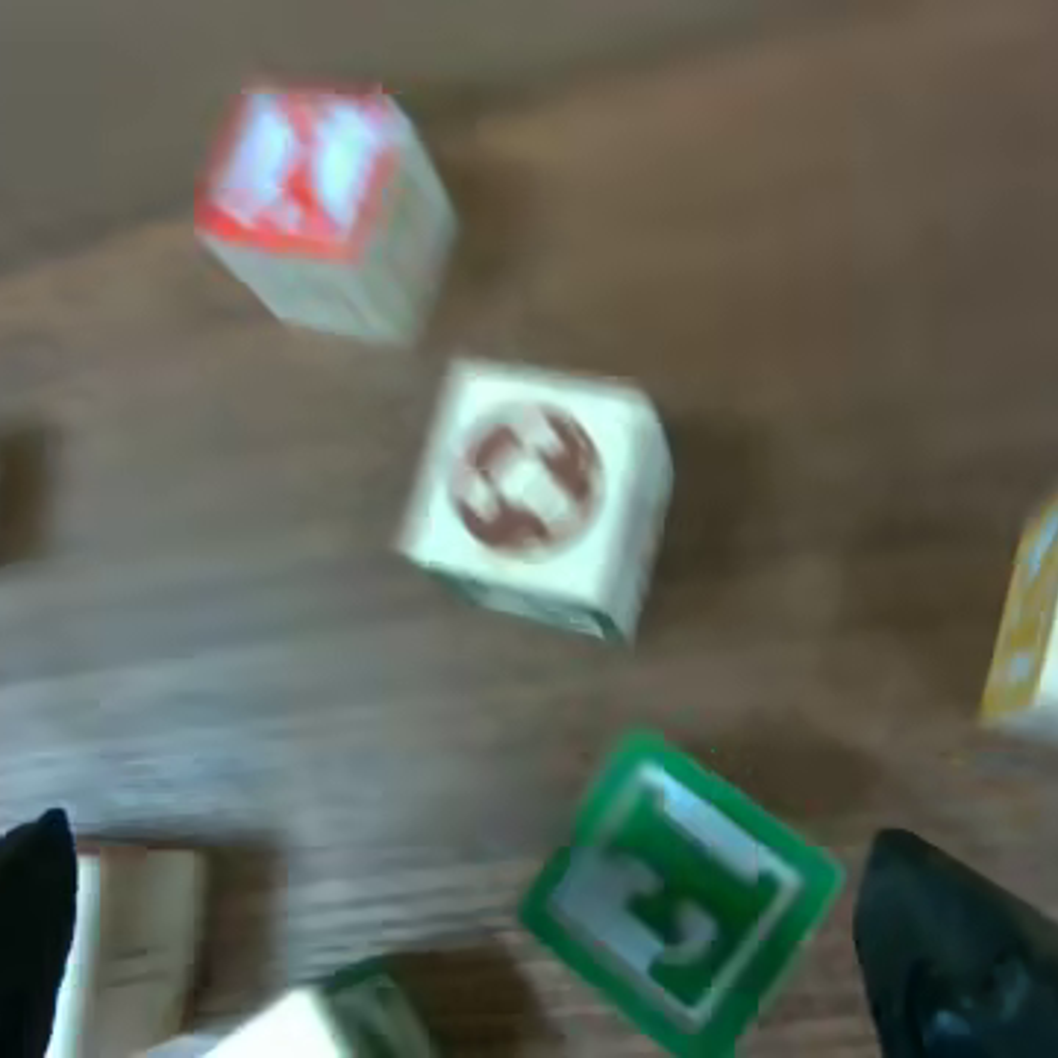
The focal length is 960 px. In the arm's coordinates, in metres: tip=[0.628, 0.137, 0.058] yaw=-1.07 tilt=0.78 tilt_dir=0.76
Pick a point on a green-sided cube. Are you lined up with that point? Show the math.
Green-sided cube: pixel (674, 906)
Where the gripper would land if lowered straight down: (530, 868)
Error right in the picture: about 0.018 m
Error up in the picture: about -0.004 m
Picture right, in the arm's axes = (cos(yaw), sin(yaw)) = (cos(-1.07), sin(-1.07)) = (0.480, -0.877)
Picture up, in the arm's axes = (-sin(yaw), cos(yaw)) = (0.877, 0.480)
Move = error right * picture right + error up * picture up = 0.018 * (0.480, -0.877) + (-0.004) * (0.877, 0.480) = (0.005, -0.018) m
New position = tip + move = (0.628, 0.137) + (0.005, -0.018) = (0.633, 0.119) m
Length of the move = sqrt(0.005^2 + (-0.018)^2) = 0.019 m
Lined up (within 0.02 m)? 0.019 < 0.02, so yes
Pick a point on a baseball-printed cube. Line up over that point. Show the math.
Baseball-printed cube: pixel (321, 204)
Where the gripper would land if lowered straight down: (530, 868)
Error right in the picture: about -0.036 m
Error up in the picture: about 0.111 m
Picture right, in the arm's axes = (cos(yaw), sin(yaw)) = (cos(-1.07), sin(-1.07)) = (0.480, -0.877)
Picture up, in the arm's axes = (-sin(yaw), cos(yaw)) = (0.877, 0.480)
Move = error right * picture right + error up * picture up = -0.036 * (0.480, -0.877) + 0.111 * (0.877, 0.480) = (0.080, 0.085) m
New position = tip + move = (0.628, 0.137) + (0.080, 0.085) = (0.708, 0.222) m
Length of the move = sqrt(0.080^2 + 0.085^2) = 0.117 m
Already lined up (within 0.02 m)? 0.117 >= 0.02, so no
